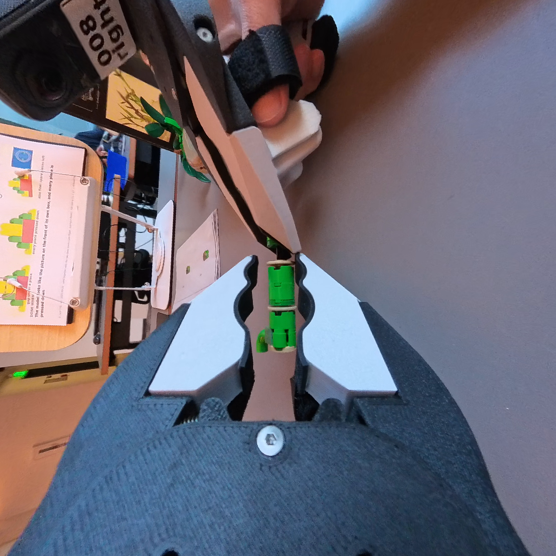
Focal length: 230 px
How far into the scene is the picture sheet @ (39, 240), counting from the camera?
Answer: 0.358 m.
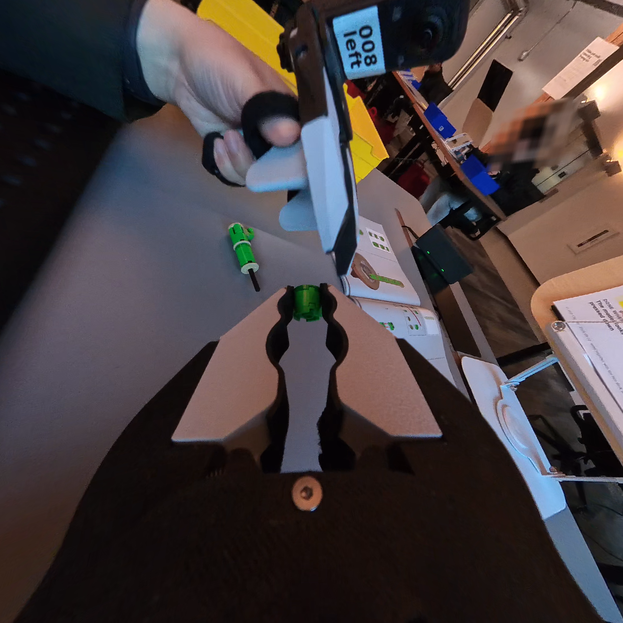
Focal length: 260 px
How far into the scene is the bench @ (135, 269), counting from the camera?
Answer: 0.201 m.
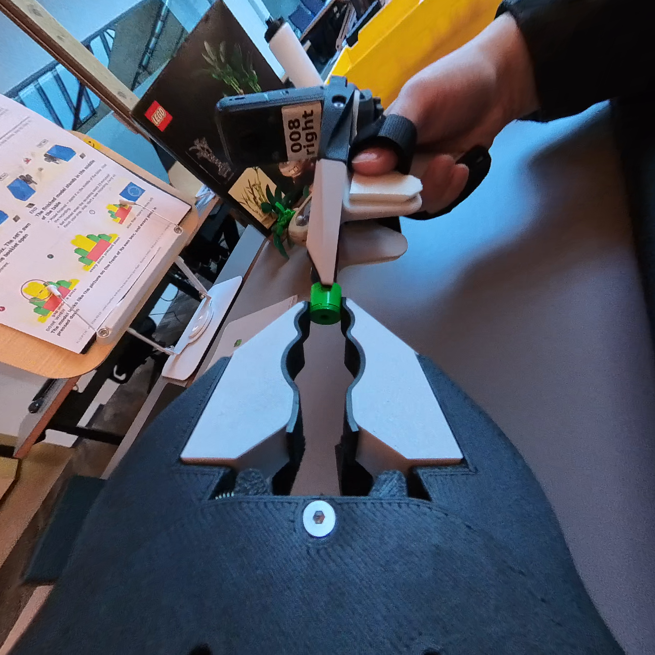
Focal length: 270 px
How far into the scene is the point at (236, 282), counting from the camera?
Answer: 0.554 m.
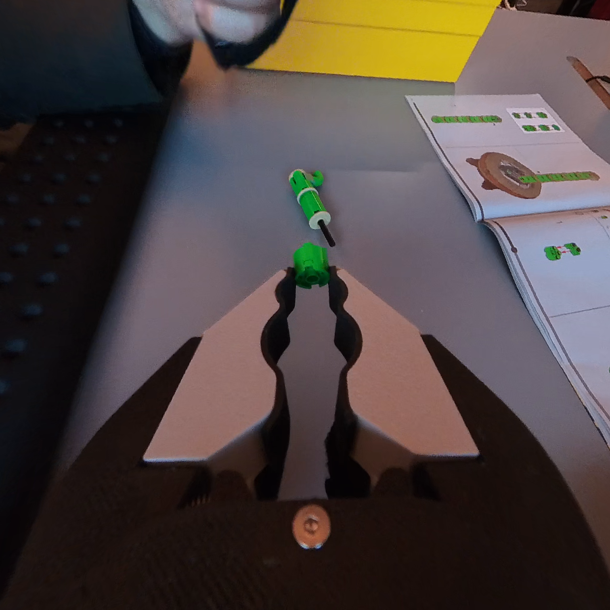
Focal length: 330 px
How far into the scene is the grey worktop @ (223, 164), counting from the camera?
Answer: 0.289 m.
